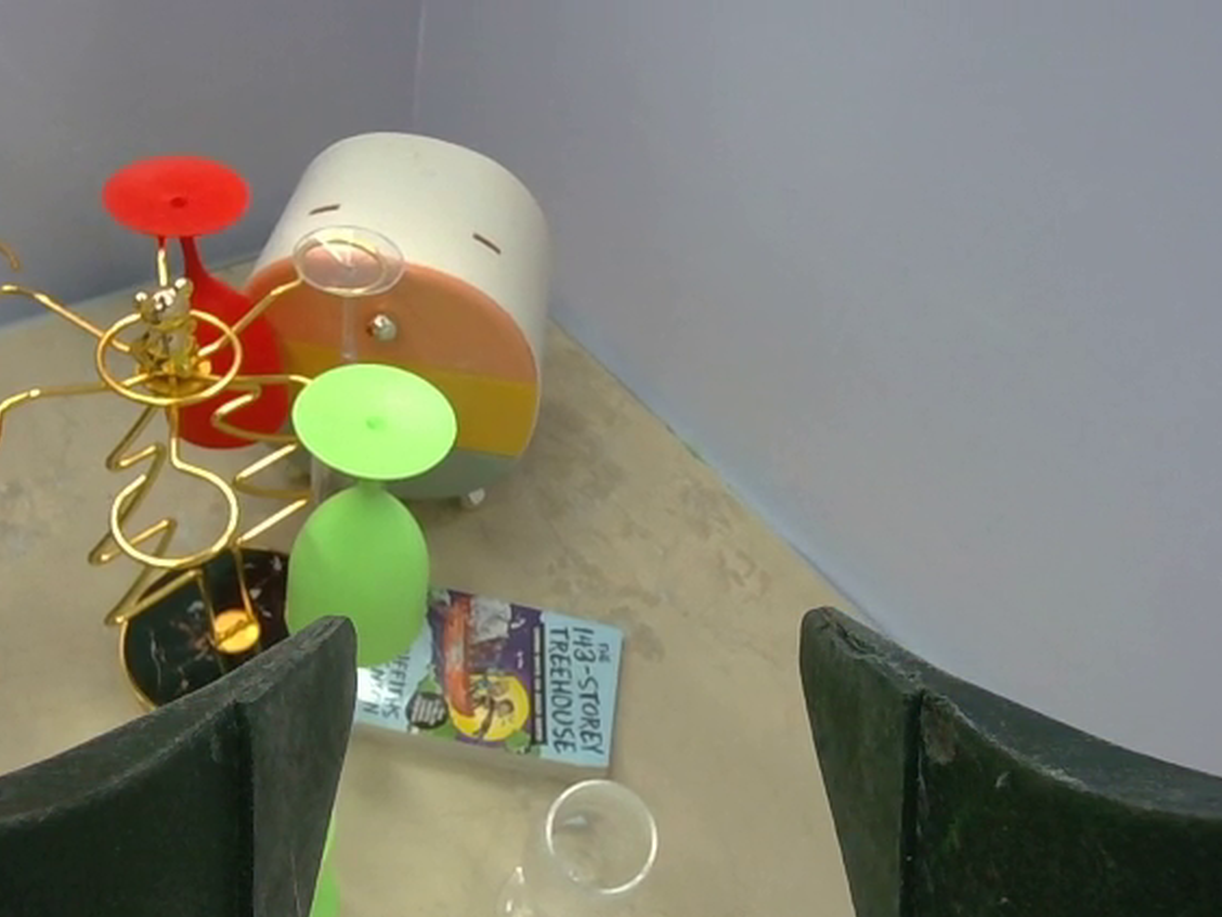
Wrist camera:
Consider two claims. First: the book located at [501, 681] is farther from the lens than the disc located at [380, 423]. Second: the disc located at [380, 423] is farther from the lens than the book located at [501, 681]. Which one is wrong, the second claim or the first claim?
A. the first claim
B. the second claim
B

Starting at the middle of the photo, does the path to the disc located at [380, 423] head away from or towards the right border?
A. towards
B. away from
B

